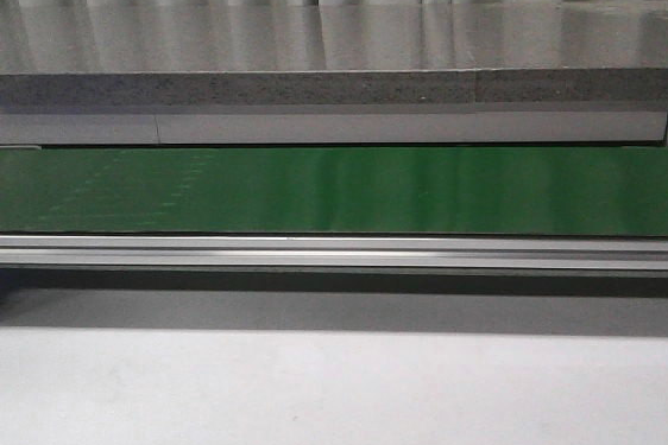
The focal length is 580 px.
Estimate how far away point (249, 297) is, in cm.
41.5
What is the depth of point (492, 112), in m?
0.67
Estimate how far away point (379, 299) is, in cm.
41.1
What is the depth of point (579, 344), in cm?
36.2
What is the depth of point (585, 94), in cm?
64.9
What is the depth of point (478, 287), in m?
0.42
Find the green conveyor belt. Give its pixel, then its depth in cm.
(506, 190), 40.5 cm
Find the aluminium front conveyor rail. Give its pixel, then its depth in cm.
(17, 250), 37.6 cm
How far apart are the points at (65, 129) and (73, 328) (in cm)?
40.4
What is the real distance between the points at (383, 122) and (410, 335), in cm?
36.3
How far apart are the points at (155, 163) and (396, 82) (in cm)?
28.8
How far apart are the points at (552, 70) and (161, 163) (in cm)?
41.6
